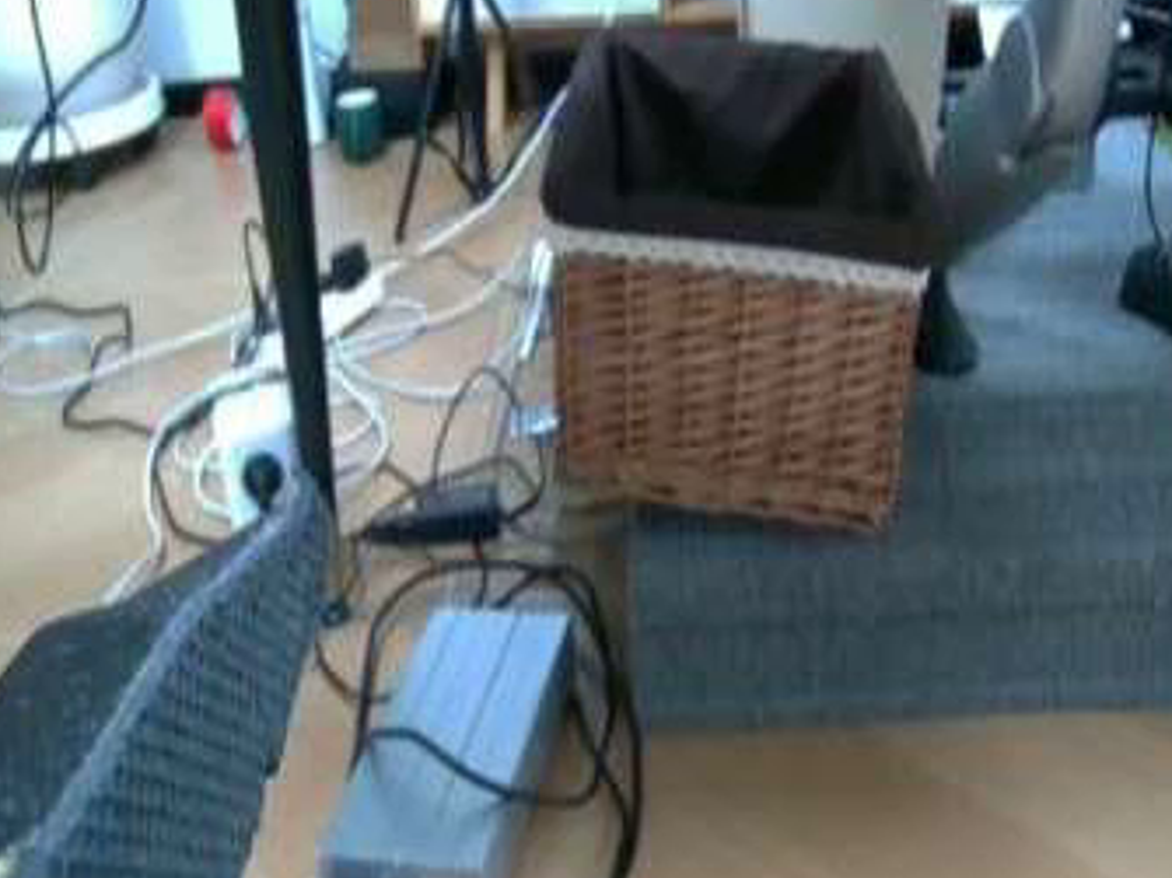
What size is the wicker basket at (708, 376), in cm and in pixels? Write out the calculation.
True size ≈ 29.3 cm
Opposite edges: (556, 357), (907, 401)
Apparent size = √((907 − 556)² + (401 − 357)²) = 354 px
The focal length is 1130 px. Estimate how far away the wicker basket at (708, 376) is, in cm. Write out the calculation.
Depth = focal length × true size ÷ apparent size = 1130 × 29.3 ÷ 354 = 93.5 cm
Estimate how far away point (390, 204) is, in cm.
207.5
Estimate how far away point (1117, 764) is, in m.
0.943
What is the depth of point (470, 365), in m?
1.550
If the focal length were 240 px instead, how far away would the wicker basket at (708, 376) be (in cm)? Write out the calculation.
Depth = focal length × true size ÷ apparent size = 240 × 29.3 ÷ 354 = 19.9 cm
